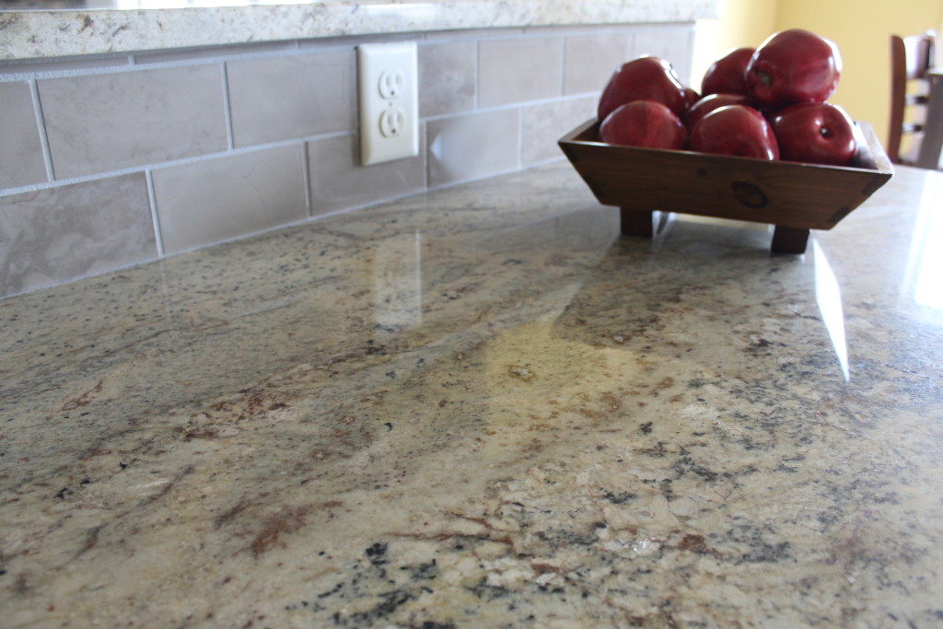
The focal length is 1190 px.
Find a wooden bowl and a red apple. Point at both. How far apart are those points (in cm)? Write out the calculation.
Wooden bowl: pixel (728, 184), depth ≈ 97.4 cm
Red apple: pixel (792, 70), depth ≈ 103.7 cm
Difference in the image plane ≈ 12.8 cm
Depth difference = 103.7 − 97.4 = 6.3 cm
Straight-line distance = √(difference in the image plane² + depth difference²) = √(12.8² + 6.3²) = 14.3 cm
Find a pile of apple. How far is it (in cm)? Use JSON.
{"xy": [737, 105], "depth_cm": 102.6}
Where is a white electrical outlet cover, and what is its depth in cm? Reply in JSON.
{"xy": [388, 101], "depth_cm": 116.8}
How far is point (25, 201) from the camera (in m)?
0.92
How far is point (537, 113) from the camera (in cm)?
138.6
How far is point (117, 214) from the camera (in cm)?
97.5
